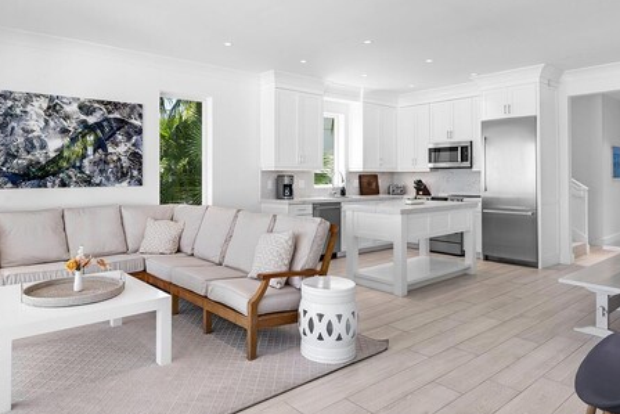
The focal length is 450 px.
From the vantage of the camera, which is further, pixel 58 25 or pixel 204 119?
pixel 204 119

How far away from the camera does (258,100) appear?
6.25m

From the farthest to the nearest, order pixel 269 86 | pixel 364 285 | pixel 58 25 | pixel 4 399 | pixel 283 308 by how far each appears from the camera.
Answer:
pixel 269 86, pixel 364 285, pixel 58 25, pixel 283 308, pixel 4 399

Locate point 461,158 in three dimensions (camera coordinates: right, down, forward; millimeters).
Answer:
(2343, -771, 7172)

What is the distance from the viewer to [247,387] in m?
2.72

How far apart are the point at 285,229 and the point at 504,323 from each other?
2036mm

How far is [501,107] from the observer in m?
6.49

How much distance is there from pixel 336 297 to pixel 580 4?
3128 mm

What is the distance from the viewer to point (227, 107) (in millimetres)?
5911

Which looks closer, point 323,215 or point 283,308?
point 283,308

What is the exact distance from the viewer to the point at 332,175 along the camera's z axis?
7660 mm

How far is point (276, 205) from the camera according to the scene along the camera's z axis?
620 cm

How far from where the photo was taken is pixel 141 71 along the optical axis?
511 centimetres

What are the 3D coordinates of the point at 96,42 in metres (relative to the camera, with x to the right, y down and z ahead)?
(-2.30, -1.77, 4.57)

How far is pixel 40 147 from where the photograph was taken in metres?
4.44

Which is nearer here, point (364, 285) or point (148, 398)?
point (148, 398)

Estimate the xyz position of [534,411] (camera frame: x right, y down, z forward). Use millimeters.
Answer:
(1195, 1089, 2591)

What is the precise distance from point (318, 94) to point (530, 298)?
3.83 m

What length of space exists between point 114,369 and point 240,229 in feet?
5.16

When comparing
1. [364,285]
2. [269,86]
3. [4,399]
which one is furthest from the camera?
[269,86]

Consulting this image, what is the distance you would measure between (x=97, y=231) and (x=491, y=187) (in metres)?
5.22

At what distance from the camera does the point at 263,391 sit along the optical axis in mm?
2680

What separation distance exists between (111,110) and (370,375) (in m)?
3.89
